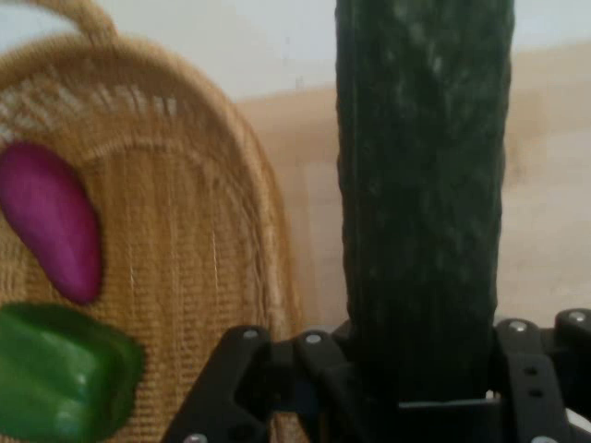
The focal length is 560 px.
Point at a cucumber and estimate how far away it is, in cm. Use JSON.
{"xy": [422, 185], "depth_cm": 11.3}
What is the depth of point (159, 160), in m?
0.34
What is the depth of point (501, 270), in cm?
27.2
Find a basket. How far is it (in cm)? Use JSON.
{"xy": [212, 277], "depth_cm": 31.9}
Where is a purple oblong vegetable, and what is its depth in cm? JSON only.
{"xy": [51, 222], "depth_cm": 31.8}
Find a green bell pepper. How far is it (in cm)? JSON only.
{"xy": [61, 374], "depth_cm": 28.2}
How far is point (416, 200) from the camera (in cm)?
11.4
